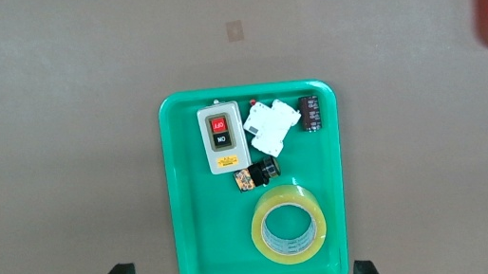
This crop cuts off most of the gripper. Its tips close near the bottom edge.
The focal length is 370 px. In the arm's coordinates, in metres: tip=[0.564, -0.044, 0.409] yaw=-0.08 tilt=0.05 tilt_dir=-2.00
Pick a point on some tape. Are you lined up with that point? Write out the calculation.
Tape: pixel (290, 225)
Where the gripper would land: (267, 136)
Gap right in the image ≈ 0.032 m
Gap up in the image ≈ -0.150 m
Image right, in the arm's axes = (cos(yaw), sin(yaw)) = (cos(-0.08), sin(-0.08)) = (0.997, -0.080)
Image up, in the arm's axes = (-sin(yaw), cos(yaw)) = (0.080, 0.997)
Move = gap right * image right + gap up * image up = 0.032 * (0.997, -0.080) + (-0.150) * (0.080, 0.997) = (0.020, -0.152) m
Goal = tip + move = (0.564, -0.044) + (0.020, -0.152) = (0.584, -0.196) m
Length of the move = sqrt(0.020^2 + (-0.152)^2) = 0.153 m
Lined up (within 0.02 m)? 0.153 >= 0.02, so no
